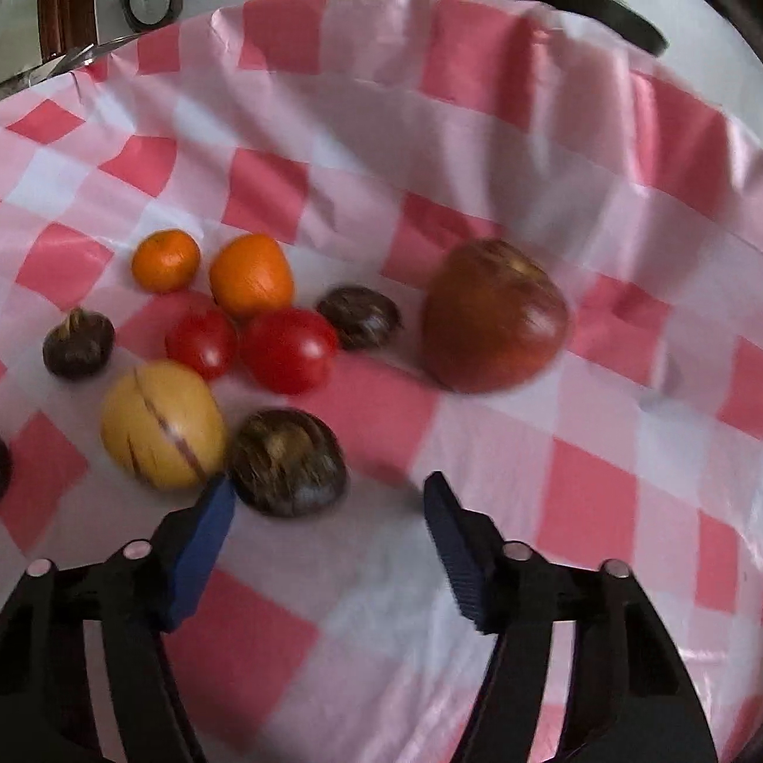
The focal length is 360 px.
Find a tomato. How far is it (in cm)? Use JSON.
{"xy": [287, 348], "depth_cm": 13.2}
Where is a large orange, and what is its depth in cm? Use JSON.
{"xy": [251, 276], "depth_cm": 15.1}
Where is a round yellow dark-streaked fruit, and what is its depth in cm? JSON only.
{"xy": [163, 430], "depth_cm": 9.8}
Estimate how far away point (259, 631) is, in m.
0.095
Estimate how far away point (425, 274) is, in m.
0.190
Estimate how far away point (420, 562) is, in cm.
11.1
